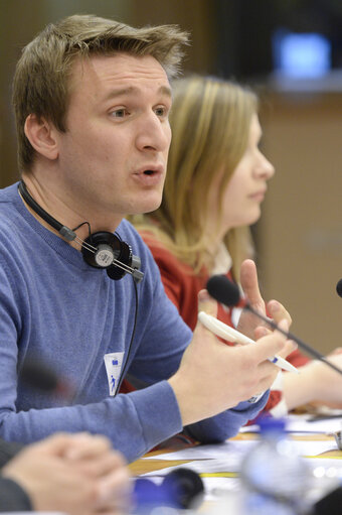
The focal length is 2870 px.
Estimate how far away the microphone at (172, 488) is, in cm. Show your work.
Edges: (131, 498), (204, 487)
Actual size parallel to the image plane: about 8.2 cm
Size in the image = sqrt((204 - 131)^2 + (498 - 487)^2) = 74 px
Distance = focal length * actual size / size in the image = 2870 * 8.2 / 74 = 318.0 cm
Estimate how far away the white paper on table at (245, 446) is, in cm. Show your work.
Edges: (148, 456), (335, 450)
Actual size parallel to the image plane: about 22.6 cm
Size in the image = sqrt((335 - 148)^2 + (456 - 450)^2) = 187 px
Distance = focal length * actual size / size in the image = 2870 * 22.6 / 187 = 346.9 cm
